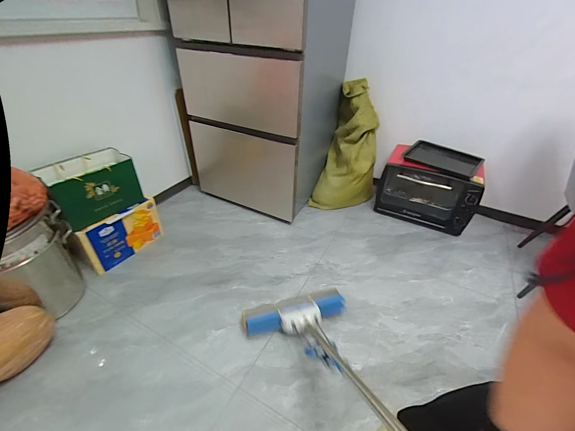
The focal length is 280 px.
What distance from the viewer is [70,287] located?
1.044m

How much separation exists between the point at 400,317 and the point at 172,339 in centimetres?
82.9

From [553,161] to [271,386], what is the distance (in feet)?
5.415

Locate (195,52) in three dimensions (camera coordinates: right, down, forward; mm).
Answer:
(-373, -661, 1135)

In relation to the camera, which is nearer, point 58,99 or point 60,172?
point 60,172

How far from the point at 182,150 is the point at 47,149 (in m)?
0.610

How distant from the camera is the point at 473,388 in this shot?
1.877ft

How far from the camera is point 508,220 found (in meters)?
1.484

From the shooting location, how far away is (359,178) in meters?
1.513

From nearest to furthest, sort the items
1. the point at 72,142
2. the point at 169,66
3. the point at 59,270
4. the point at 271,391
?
the point at 271,391, the point at 59,270, the point at 169,66, the point at 72,142

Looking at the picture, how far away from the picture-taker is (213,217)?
4.872 feet

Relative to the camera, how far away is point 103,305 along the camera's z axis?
104.1cm

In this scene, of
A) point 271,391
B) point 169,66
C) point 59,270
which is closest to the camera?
point 271,391

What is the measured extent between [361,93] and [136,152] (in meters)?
1.229

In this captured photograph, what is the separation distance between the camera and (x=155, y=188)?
1629 millimetres

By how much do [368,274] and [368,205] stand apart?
1.610 ft

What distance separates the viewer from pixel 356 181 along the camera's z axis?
1.519 meters

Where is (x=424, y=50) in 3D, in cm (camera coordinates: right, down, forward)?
(55.4, -66.9, 113.3)

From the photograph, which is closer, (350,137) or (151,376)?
(151,376)

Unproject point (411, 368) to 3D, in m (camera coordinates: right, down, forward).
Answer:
(0.402, 0.494, 0.905)

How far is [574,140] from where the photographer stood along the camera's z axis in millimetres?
1318

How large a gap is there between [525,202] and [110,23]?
214.3cm

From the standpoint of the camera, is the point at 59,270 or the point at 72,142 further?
the point at 72,142
